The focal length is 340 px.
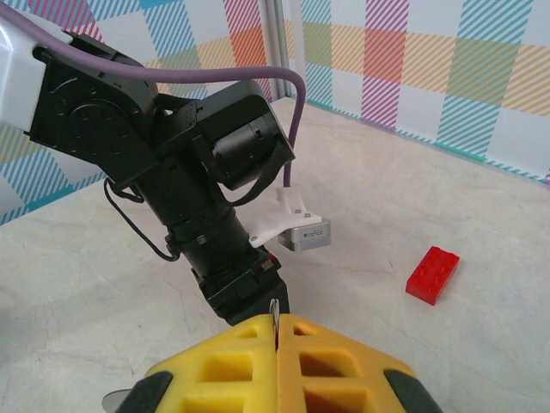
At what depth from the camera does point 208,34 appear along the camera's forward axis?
725 millimetres

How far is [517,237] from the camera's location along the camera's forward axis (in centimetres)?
40.7

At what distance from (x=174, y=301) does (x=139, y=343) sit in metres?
0.059

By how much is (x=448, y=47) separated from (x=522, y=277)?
14.23 inches

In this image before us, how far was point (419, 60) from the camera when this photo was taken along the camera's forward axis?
0.567 meters

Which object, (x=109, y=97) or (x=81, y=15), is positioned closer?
(x=109, y=97)

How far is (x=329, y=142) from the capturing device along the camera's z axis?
643 mm

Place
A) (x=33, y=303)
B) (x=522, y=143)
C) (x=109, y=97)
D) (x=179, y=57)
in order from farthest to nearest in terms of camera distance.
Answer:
(x=179, y=57) > (x=522, y=143) > (x=33, y=303) > (x=109, y=97)

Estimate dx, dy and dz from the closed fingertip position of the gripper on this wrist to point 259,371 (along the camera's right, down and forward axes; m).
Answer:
(-0.004, -0.004, -0.028)

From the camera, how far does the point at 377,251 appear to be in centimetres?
42.2

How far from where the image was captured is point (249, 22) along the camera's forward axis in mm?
769

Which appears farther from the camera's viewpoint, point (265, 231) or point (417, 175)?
point (417, 175)

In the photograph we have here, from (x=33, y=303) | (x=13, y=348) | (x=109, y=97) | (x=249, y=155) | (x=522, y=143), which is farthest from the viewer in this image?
(x=522, y=143)

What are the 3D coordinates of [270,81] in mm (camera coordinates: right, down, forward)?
(-2, -326, 871)

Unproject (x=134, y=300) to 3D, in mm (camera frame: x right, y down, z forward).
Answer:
(-170, 115, 418)

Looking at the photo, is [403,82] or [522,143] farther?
[403,82]

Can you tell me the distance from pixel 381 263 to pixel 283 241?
0.506 feet

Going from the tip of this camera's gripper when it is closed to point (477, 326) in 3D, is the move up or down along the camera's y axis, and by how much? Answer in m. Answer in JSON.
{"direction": "down", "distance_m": 0.082}

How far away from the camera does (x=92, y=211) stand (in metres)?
0.581

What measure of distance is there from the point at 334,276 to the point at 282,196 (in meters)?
0.133

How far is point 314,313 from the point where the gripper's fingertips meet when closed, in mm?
291

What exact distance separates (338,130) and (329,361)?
64.3cm

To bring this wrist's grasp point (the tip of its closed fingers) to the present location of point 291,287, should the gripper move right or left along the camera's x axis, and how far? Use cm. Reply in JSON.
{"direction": "right", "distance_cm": 2.3}

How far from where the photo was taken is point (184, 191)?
0.798ft

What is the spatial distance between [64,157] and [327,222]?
582 mm

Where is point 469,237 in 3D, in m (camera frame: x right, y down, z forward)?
(0.247, 0.038, 0.417)

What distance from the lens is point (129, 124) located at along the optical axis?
205 millimetres
